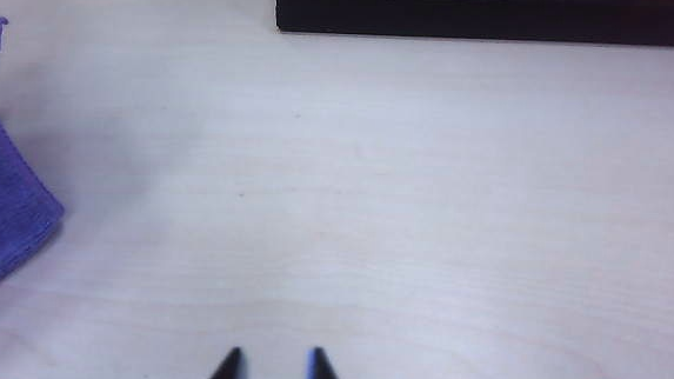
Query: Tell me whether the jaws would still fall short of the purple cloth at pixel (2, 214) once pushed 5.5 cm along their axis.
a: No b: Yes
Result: b: Yes
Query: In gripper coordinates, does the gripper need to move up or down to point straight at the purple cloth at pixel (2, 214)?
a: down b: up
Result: a: down
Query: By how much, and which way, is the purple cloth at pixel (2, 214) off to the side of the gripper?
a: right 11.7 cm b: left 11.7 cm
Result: b: left 11.7 cm
